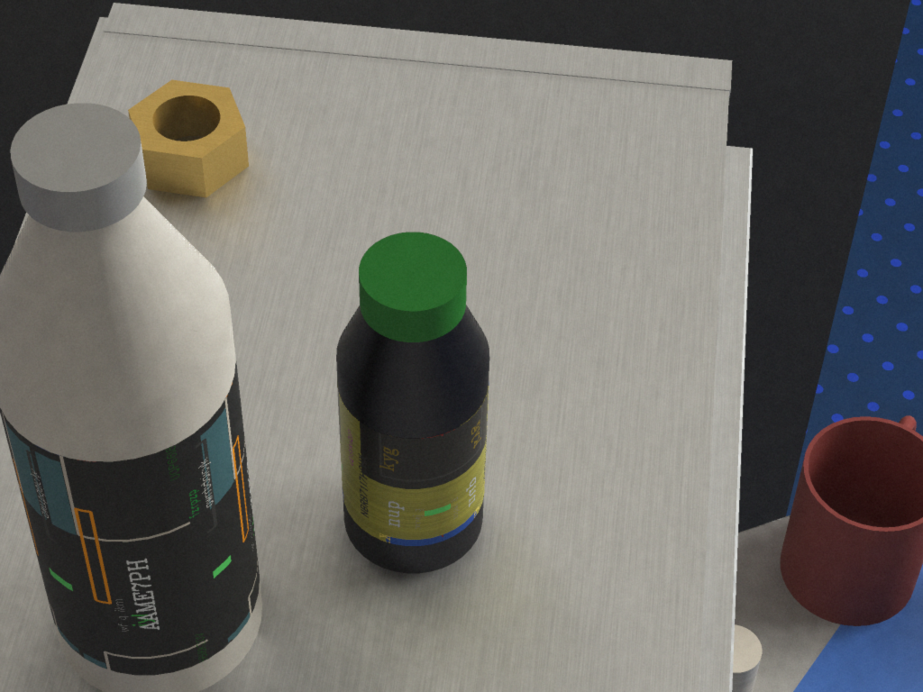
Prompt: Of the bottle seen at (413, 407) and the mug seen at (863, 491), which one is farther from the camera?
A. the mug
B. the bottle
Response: A

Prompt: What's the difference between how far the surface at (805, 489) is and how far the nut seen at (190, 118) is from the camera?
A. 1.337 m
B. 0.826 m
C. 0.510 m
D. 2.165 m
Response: C

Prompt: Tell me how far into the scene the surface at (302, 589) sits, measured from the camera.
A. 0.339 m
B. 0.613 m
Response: B

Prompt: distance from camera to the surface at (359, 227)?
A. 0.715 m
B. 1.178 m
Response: A

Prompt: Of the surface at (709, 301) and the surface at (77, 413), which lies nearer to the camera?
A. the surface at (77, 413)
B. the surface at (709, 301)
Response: A

